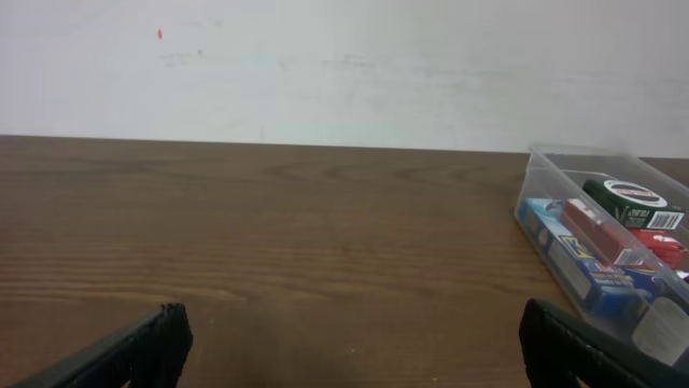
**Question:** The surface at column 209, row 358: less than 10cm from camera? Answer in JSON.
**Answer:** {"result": false}

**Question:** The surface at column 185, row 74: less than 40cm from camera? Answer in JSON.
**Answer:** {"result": false}

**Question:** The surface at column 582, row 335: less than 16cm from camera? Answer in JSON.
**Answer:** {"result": true}

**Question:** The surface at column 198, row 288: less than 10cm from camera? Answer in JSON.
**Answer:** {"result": false}

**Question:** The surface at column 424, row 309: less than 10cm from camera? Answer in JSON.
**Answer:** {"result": false}

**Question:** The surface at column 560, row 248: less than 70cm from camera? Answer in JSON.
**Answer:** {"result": true}

